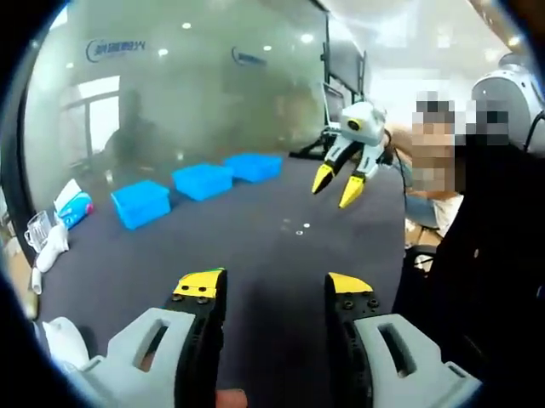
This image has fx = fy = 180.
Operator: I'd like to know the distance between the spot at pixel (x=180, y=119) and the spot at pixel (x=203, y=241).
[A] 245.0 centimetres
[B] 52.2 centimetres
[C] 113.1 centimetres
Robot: B
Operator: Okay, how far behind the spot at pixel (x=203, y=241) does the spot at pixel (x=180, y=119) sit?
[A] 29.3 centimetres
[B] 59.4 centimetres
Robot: A
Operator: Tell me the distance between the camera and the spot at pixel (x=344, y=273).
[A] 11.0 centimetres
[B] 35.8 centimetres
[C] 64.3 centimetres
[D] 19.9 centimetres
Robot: D
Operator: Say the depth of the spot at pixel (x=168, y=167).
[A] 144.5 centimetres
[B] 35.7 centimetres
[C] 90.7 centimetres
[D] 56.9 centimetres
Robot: D
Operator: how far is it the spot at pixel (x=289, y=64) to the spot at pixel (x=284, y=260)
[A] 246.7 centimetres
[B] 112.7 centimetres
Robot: B
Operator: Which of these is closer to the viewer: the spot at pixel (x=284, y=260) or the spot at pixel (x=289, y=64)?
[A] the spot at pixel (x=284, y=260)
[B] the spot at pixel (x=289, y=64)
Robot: A
